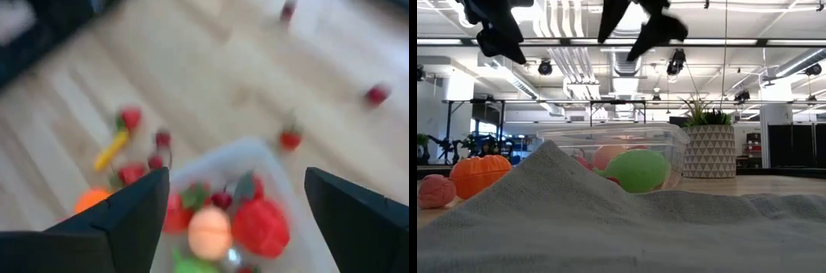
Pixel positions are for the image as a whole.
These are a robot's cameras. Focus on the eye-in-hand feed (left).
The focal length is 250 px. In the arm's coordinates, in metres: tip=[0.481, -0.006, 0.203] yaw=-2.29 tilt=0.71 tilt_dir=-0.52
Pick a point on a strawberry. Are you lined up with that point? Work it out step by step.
Strawberry: pixel (289, 138)
Spot straight below the gripper: (256, 203)
Offset right in the image ≈ 0.044 m
Offset up in the image ≈ 0.080 m
Image right, in the arm's axes = (cos(yaw), sin(yaw)) = (cos(-2.29), sin(-2.29)) = (-0.659, -0.752)
Image up, in the arm's axes = (-sin(yaw), cos(yaw)) = (0.752, -0.659)
Move = offset right × image right + offset up × image up = 0.044 × (-0.659, -0.752) + 0.080 × (0.752, -0.659) = (0.031, -0.086) m
New position = tip + move = (0.481, -0.006) + (0.031, -0.086) = (0.512, -0.092) m
Length of the move = √(0.031² + (-0.086)²) = 0.091 m
Lined up (within 0.02 m)? 0.091 ≥ 0.02, so no
